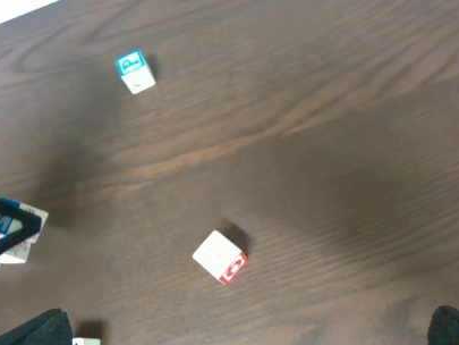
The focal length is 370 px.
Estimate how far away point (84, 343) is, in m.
0.30
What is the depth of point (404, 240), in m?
0.31
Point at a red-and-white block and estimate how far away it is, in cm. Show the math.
Location: (219, 255)
Opposite edges: (203, 242), (237, 272)
Apparent span = √((237 − 203)² + (272 − 242)²) = 45 px
Physical span ≈ 3.8 cm
Distance from the camera = focal length × physical span ÷ apparent span = 370 × 3.8 ÷ 45 = 31.2 cm
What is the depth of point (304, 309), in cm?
30.0
